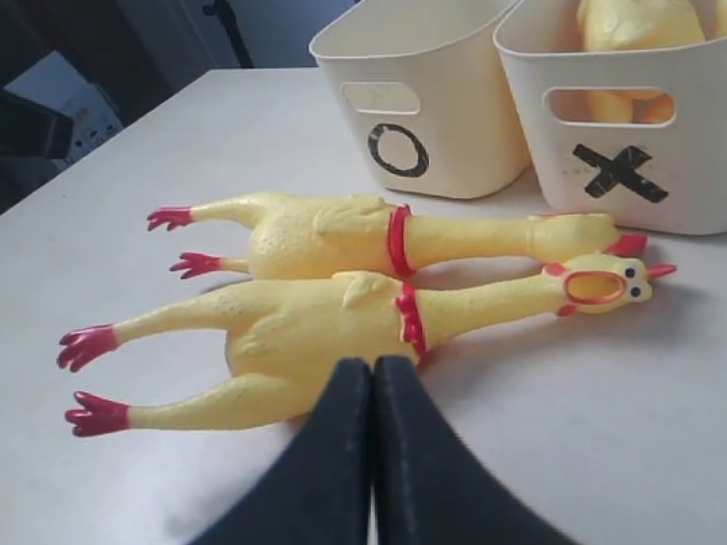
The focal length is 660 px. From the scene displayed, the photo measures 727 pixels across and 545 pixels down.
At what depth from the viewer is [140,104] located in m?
2.03

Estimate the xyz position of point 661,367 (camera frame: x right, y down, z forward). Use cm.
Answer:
(16.7, 5.3, 37.7)

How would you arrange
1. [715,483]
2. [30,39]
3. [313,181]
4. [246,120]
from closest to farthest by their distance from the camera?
[715,483], [313,181], [246,120], [30,39]

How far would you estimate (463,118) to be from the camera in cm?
49.3

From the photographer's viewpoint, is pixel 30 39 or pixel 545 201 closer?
pixel 545 201

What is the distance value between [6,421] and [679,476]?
1.649 feet

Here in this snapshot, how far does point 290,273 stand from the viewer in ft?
1.54

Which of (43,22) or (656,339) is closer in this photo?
(656,339)

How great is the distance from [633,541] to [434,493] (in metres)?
0.28

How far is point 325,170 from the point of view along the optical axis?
0.69 metres

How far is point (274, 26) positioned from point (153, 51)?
2.945ft

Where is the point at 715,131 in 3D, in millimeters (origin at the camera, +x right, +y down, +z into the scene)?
(202, -81, 376)

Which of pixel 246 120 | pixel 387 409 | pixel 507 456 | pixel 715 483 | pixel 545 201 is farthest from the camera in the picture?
pixel 246 120

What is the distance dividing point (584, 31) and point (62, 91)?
1616mm

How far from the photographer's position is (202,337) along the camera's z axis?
0.55 m

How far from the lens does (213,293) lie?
0.42 meters

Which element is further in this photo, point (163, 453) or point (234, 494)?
point (163, 453)

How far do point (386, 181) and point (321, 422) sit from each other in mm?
519

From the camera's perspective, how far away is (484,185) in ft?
1.77

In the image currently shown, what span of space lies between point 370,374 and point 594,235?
356 mm

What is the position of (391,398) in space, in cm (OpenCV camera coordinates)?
(0.4, 1.9, 10.0)

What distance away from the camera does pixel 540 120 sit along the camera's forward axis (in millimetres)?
436

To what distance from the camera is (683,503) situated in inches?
12.58
